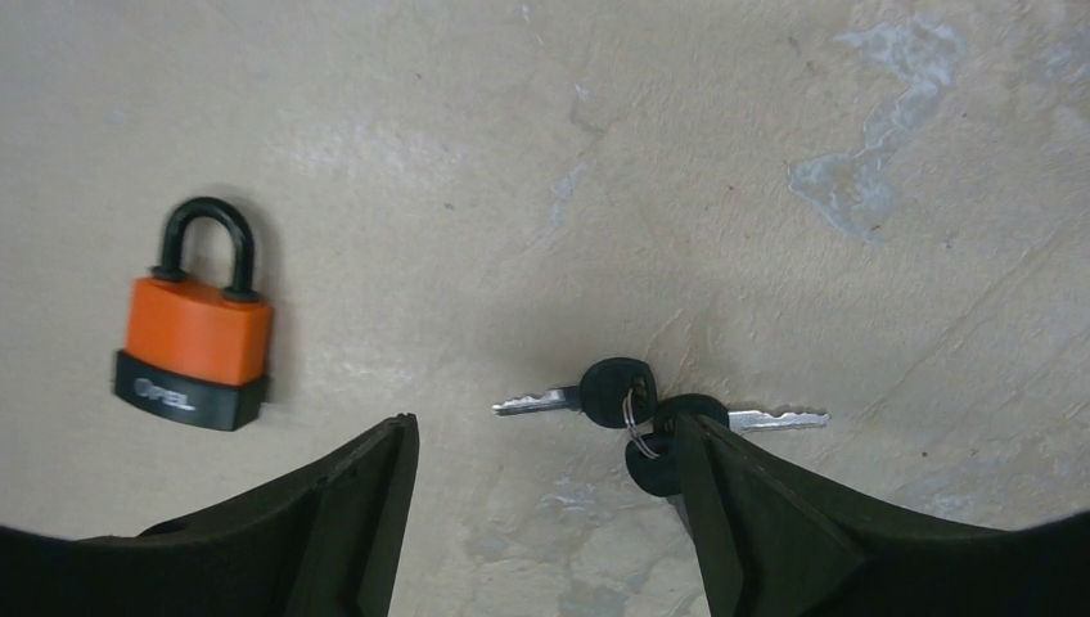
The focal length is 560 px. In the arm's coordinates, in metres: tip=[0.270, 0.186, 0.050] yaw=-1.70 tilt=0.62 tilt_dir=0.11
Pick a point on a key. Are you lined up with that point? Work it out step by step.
Key: pixel (615, 395)
Where the gripper would land if it went straight down: (567, 372)
Error right in the picture: about 0.016 m
Error up in the picture: about -0.005 m
Picture right, in the arm's axes = (cos(yaw), sin(yaw)) = (cos(-1.70), sin(-1.70)) = (-0.129, -0.992)
Picture up, in the arm's axes = (-sin(yaw), cos(yaw)) = (0.992, -0.129)
Move = error right * picture right + error up * picture up = 0.016 * (-0.129, -0.992) + (-0.005) * (0.992, -0.129) = (-0.007, -0.015) m
New position = tip + move = (0.270, 0.186) + (-0.007, -0.015) = (0.263, 0.171) m
Distance to move = sqrt((-0.007)^2 + (-0.015)^2) = 0.017 m
Lined up (within 0.02 m)? 0.017 < 0.02, so yes
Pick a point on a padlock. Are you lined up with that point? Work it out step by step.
Padlock: pixel (190, 375)
Where the gripper would land if it went straight down: (567, 372)
Error right in the picture: about -0.118 m
Error up in the picture: about 0.001 m
Picture right, in the arm's axes = (cos(yaw), sin(yaw)) = (cos(-1.70), sin(-1.70)) = (-0.129, -0.992)
Picture up, in the arm's axes = (-sin(yaw), cos(yaw)) = (0.992, -0.129)
Move = error right * picture right + error up * picture up = -0.118 * (-0.129, -0.992) + 0.001 * (0.992, -0.129) = (0.016, 0.117) m
New position = tip + move = (0.270, 0.186) + (0.016, 0.117) = (0.286, 0.303) m
Distance to move = sqrt(0.016^2 + 0.117^2) = 0.118 m
Lined up (within 0.02 m)? 0.118 >= 0.02, so no
